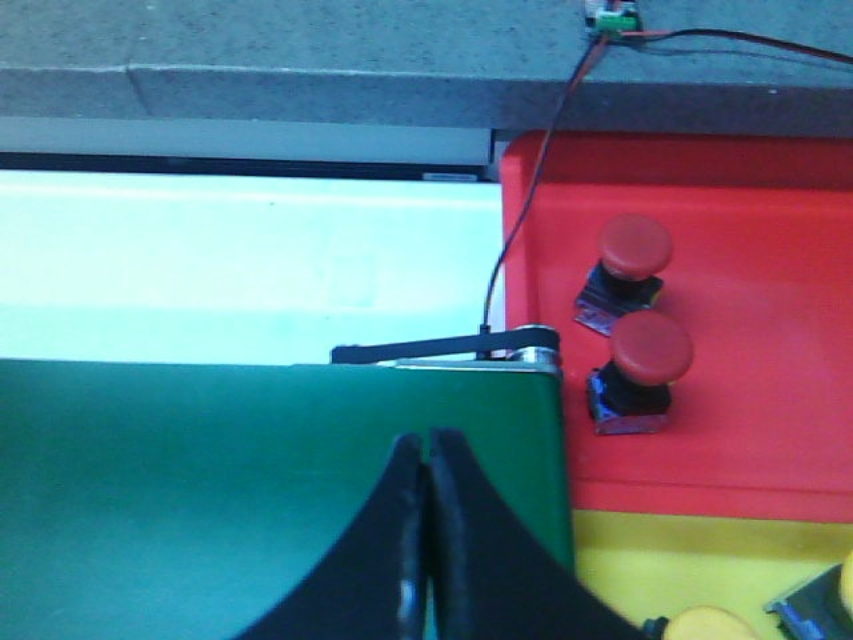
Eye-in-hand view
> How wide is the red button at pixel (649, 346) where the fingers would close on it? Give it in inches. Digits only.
1.4
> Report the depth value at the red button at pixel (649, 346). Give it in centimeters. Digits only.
30.0
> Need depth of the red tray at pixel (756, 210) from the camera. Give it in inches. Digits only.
17.4
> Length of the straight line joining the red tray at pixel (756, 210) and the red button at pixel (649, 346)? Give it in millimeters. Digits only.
202
